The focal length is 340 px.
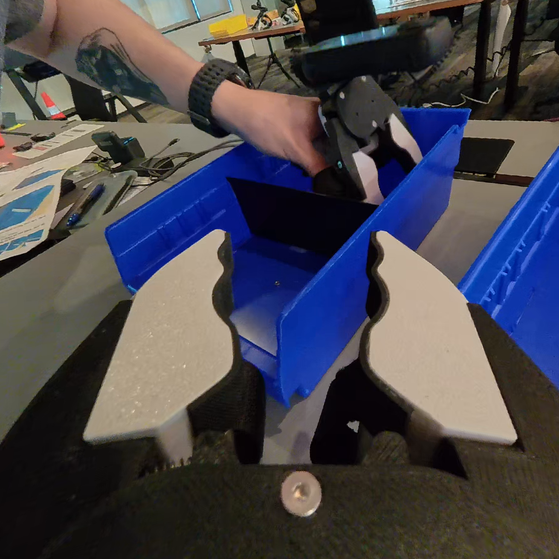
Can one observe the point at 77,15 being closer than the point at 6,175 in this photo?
Yes

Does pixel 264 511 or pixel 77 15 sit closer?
pixel 264 511

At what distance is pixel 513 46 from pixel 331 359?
251.5 cm

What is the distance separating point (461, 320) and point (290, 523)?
0.199 feet

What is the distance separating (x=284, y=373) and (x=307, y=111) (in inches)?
9.20

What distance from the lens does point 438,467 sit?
65 millimetres

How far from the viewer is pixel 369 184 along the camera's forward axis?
0.294 meters

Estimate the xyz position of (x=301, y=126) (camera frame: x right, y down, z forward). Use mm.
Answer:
(23, -144, 309)

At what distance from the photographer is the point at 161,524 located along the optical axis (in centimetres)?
5.0

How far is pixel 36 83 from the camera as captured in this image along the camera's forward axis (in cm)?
311.0

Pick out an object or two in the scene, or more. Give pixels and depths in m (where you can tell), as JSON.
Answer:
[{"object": "grey table", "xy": [24, 304], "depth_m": 0.450}, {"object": "black divider", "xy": [290, 215], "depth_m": 0.346}, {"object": "narrow blue bin", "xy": [175, 229], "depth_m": 0.354}, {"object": "pen", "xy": [86, 204], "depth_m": 0.676}, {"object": "larger blue bin", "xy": [556, 246]}]

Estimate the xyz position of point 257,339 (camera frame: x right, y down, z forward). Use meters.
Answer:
(-0.016, 0.050, 0.305)

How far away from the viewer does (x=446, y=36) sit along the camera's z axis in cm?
21.6

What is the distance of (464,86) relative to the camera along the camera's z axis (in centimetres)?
244.6

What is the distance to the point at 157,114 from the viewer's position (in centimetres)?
444.7

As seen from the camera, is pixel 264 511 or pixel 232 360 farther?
pixel 232 360

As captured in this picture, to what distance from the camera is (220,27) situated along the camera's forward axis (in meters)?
2.880

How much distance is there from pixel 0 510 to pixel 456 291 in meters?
0.103
